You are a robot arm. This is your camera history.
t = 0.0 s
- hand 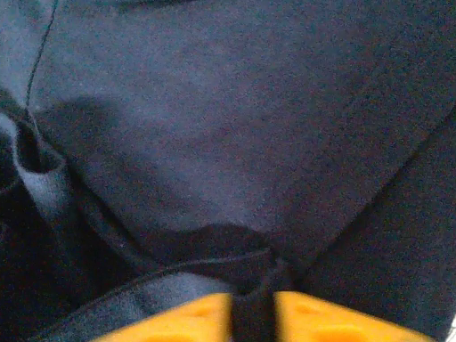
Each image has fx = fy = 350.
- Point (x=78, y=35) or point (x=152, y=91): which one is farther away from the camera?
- point (x=78, y=35)
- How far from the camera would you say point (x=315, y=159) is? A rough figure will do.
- 0.09 m
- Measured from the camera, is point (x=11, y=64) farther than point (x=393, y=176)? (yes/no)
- yes
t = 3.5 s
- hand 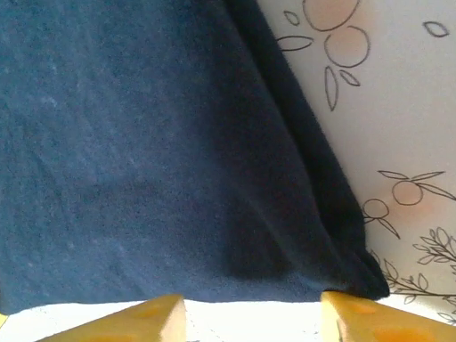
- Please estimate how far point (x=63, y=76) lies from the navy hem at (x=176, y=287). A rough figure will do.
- 0.08 m
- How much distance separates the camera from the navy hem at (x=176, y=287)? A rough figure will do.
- 0.13 m
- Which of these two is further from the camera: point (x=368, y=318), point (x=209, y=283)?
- point (x=209, y=283)
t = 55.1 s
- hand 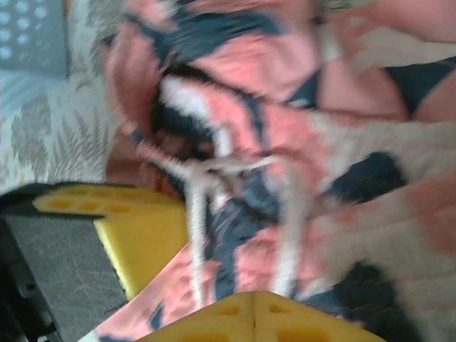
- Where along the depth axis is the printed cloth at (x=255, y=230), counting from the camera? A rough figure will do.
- 0.13 m
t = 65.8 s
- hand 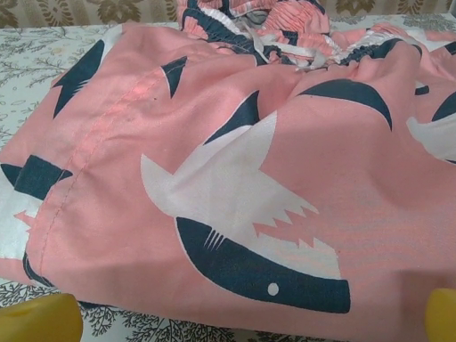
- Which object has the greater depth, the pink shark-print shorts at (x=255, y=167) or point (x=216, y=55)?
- point (x=216, y=55)
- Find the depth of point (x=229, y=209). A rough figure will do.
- 0.13 m
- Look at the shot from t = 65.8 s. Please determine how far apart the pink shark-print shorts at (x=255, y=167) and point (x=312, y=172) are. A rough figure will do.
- 0.02 m
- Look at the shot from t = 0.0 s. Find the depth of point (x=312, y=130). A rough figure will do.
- 0.09 m
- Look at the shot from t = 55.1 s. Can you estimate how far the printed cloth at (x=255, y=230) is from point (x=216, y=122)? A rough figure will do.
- 0.05 m
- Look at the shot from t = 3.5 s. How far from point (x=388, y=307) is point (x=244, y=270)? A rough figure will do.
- 0.04 m
